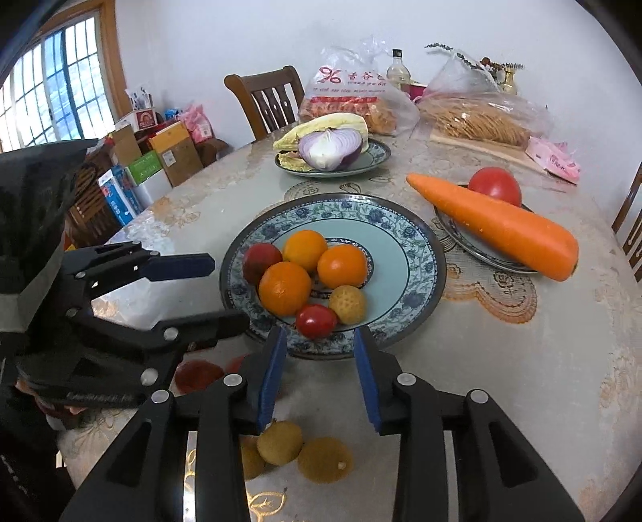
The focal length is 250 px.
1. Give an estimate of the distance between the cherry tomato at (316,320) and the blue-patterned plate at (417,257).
Approximately 101 millimeters.
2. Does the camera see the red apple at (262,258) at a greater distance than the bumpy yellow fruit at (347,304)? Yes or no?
yes
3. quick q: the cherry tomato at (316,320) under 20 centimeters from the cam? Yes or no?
yes
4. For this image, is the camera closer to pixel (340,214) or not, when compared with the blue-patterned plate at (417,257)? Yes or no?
no
